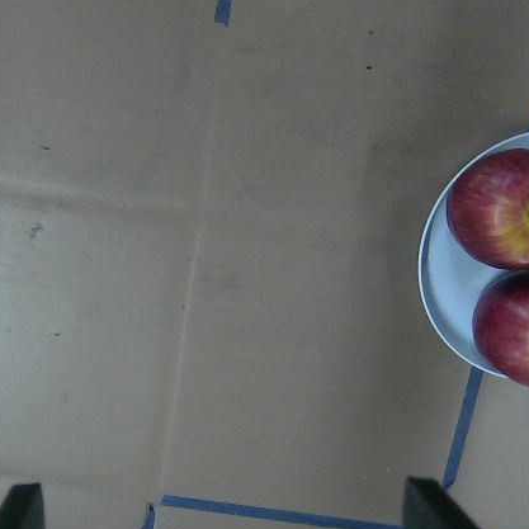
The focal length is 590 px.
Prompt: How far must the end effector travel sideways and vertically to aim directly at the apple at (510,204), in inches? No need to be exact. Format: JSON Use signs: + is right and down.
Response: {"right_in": 8, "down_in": -3}

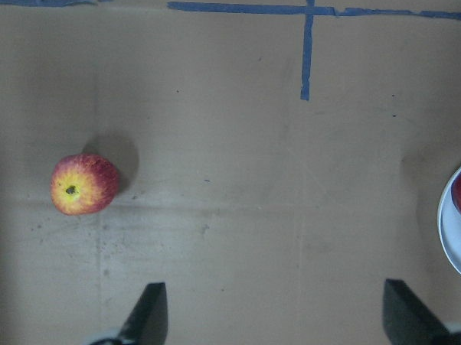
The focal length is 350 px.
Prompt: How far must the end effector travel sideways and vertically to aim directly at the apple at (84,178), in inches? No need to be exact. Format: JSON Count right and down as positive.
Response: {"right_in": -7, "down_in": -1}

